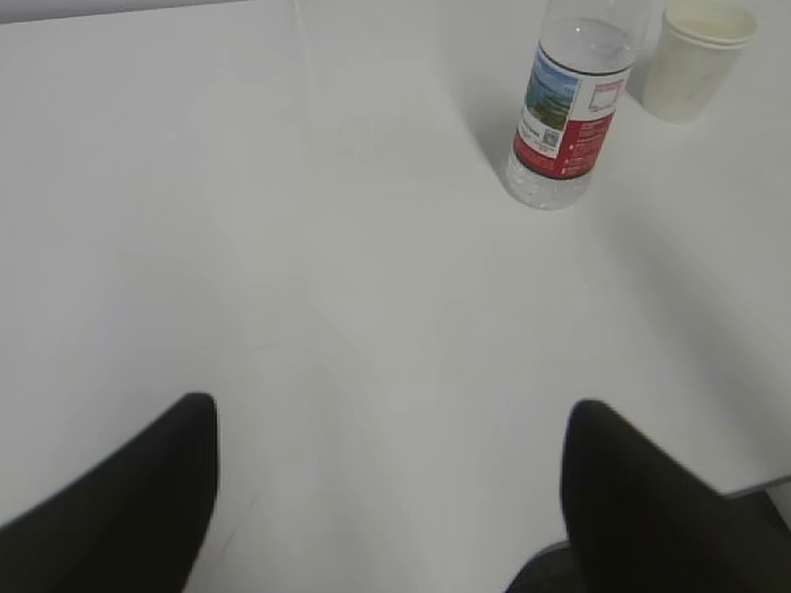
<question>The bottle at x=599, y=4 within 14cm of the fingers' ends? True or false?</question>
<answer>false</answer>
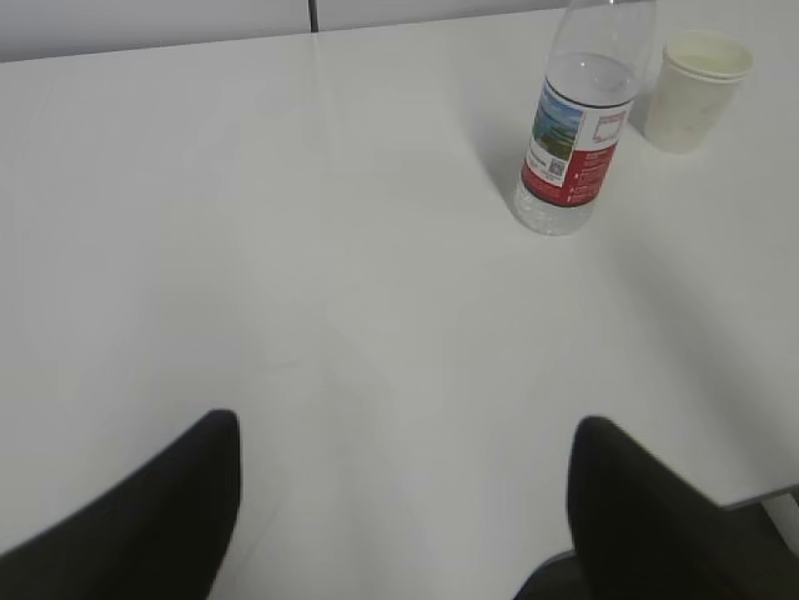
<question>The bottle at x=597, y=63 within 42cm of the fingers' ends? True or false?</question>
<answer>true</answer>
